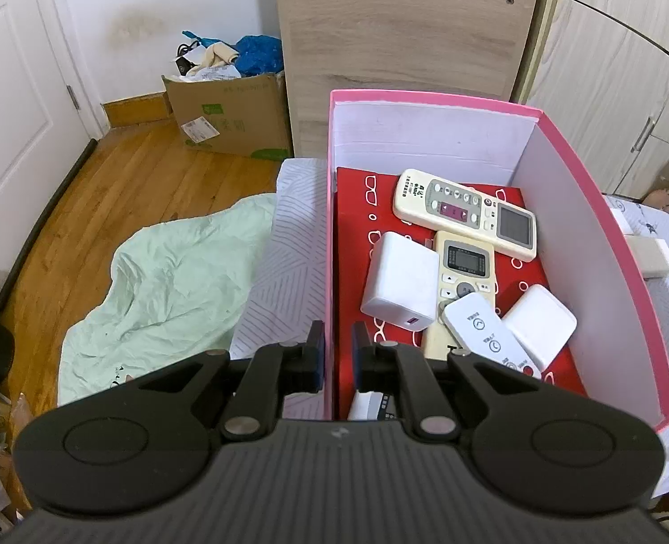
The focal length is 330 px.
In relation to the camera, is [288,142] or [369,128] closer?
[369,128]

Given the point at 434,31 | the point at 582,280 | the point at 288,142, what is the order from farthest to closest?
1. the point at 288,142
2. the point at 434,31
3. the point at 582,280

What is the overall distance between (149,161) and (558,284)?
1.094 m

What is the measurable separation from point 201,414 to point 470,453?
2.31 inches

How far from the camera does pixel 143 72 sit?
0.876 meters

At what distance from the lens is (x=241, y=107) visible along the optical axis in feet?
2.358

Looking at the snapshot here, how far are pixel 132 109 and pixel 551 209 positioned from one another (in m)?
1.345

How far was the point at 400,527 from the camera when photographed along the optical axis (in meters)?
0.038

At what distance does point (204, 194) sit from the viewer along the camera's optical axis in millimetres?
824

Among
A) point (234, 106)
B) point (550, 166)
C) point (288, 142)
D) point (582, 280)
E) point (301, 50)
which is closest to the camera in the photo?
point (582, 280)

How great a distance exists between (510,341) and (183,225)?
688 millimetres

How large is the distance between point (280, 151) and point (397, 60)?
0.412 m

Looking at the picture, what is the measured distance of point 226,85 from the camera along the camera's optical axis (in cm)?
66.3

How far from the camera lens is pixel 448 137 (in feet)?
0.924

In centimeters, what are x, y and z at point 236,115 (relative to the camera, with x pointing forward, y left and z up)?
(74.6, 24.8, 38.7)

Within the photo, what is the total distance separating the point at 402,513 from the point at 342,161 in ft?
0.997

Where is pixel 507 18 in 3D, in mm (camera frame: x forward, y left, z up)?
(390, -299, 431)

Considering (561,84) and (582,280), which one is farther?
(561,84)

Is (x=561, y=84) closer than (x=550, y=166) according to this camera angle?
No

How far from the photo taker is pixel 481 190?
30.8 centimetres

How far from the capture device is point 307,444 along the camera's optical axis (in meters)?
0.057

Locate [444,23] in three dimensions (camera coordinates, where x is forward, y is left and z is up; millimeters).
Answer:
(431, -190, 422)

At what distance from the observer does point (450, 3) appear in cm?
39.5
